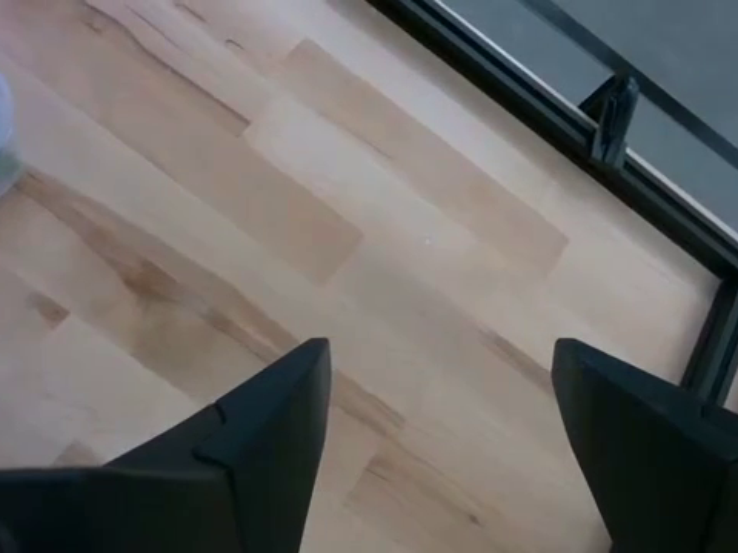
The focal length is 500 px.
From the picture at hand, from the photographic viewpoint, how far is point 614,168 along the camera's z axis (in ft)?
1.066

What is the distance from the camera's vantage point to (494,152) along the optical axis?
1.116ft

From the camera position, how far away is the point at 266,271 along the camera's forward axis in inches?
11.52

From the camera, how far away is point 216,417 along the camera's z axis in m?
0.071

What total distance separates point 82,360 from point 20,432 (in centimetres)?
4.1

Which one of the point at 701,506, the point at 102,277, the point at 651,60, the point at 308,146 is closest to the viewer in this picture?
the point at 701,506

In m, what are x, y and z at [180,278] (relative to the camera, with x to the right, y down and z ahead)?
(-0.102, 0.001, 0.283)

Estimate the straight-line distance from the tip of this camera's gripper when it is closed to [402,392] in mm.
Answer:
188

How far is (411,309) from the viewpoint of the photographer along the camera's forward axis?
303mm

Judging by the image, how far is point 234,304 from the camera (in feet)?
0.934

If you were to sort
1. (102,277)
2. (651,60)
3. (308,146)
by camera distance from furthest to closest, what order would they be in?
(651,60)
(308,146)
(102,277)

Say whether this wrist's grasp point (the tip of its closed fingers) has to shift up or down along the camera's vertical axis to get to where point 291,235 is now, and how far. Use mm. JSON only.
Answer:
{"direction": "up", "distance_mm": 42}

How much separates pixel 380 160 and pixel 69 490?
0.990 feet

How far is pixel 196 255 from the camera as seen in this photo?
28.8cm

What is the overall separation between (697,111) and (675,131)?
0.137 m

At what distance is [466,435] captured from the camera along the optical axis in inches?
11.43

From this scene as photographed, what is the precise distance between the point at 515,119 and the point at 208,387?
0.876 feet

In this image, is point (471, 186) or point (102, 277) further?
point (471, 186)

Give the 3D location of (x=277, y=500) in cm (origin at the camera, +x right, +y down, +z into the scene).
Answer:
(-1.3, 3.2, 7.3)

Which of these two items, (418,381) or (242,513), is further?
(418,381)

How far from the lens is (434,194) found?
32.4cm

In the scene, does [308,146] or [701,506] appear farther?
[308,146]

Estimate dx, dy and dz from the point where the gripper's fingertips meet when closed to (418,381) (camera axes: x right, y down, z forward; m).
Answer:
(0.010, 0.043, 0.185)

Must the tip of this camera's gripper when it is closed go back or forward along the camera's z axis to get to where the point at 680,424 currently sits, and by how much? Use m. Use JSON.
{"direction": "back", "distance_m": 0.043}

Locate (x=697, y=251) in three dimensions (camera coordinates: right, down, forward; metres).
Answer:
(0.240, -0.019, 0.347)

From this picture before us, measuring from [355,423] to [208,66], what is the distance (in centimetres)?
23.3

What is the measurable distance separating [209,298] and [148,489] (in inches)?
9.82
